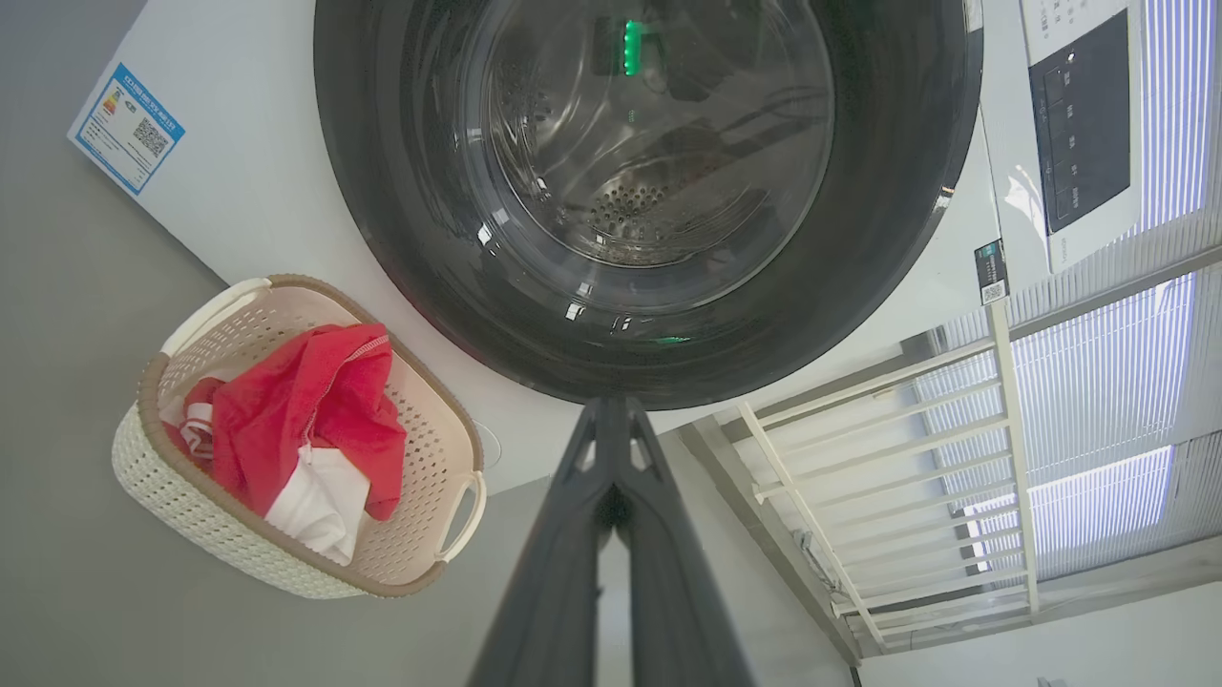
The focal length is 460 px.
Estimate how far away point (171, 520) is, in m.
0.370
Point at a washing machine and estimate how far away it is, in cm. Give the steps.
Location: (651, 198)
Edges: (184, 245), (1103, 245)
Span in pixels = 1103 - 184 = 919 px
Real span ≈ 90.1 cm
Distance = focal length * real span / span in pixels = 460 * 90.1 / 919 = 45.1 cm
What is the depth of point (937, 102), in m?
0.317
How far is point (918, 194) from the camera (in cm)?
35.3
